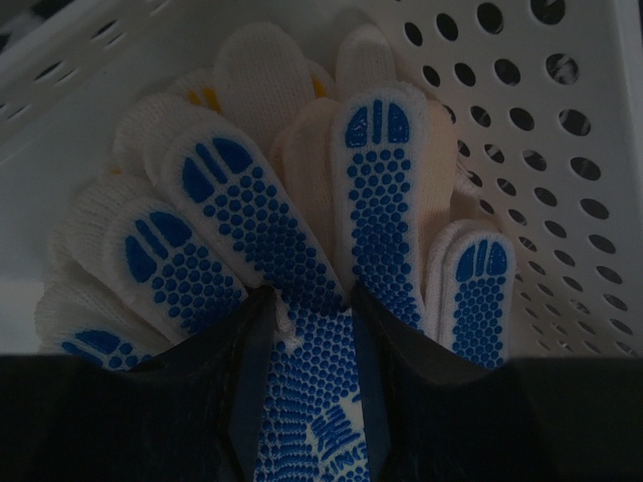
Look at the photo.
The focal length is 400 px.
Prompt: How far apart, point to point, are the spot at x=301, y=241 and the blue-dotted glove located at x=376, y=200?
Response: 2.9 cm.

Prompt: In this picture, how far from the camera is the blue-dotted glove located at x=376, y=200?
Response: 13.3 cm.

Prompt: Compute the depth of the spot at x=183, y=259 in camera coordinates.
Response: 11.8 cm.

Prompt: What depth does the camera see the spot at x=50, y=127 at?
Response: 12.0 cm.

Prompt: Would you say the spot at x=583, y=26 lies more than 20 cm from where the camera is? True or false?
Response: False.

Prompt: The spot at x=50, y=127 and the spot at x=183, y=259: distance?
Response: 5.8 cm.

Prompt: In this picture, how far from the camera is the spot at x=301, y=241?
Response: 12.9 cm.

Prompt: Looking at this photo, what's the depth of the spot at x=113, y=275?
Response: 11.3 cm.

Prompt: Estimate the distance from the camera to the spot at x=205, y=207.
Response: 11.7 cm.

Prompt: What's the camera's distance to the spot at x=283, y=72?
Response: 12.7 cm.

